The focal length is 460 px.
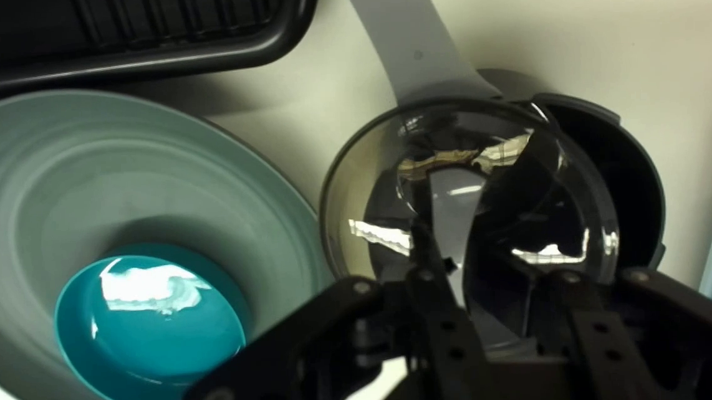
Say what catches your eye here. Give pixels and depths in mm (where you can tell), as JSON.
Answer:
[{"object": "grey handle", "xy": [454, 202], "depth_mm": 160}, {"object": "pale tabletop", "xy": [678, 34], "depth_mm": 217}, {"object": "lid", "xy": [504, 186]}, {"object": "black pot", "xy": [638, 184]}]

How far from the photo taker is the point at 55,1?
8.86 inches

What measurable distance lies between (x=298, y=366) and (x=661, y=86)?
23.2cm

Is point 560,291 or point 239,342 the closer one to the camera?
point 560,291

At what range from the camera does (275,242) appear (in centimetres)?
27.7

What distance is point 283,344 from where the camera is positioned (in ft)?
0.325

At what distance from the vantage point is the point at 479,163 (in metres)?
0.159

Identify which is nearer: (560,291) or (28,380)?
(560,291)

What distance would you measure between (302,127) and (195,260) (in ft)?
0.339

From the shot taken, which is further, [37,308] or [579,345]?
[37,308]

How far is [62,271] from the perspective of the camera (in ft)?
0.979

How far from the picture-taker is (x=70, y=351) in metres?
0.284

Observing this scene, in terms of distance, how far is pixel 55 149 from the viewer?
0.252 meters

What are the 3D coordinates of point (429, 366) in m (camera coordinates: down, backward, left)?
(0.031, -0.086, -0.014)

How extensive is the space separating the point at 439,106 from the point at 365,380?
0.091 metres

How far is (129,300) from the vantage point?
29.6cm

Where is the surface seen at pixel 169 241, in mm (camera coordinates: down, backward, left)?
(26, -284, 115)

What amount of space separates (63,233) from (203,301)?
0.094 meters
